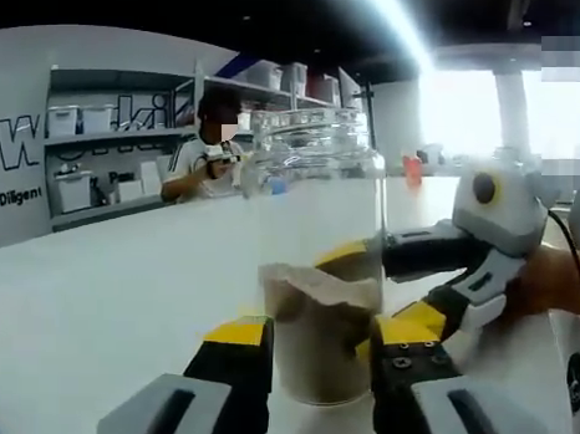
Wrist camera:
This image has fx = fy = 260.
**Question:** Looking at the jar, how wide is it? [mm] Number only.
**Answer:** 55

